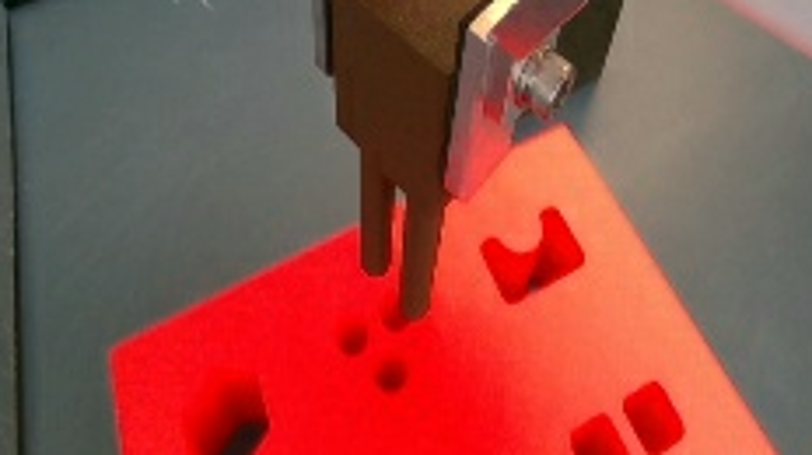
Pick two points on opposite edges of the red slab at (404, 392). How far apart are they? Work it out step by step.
Actual size ≈ 24.8 cm
Endpoints: (117, 392), (733, 392)
Size in the image = 733 - 117 = 616 px
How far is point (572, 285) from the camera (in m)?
0.238
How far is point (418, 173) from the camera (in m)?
0.143
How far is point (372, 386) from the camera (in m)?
0.222
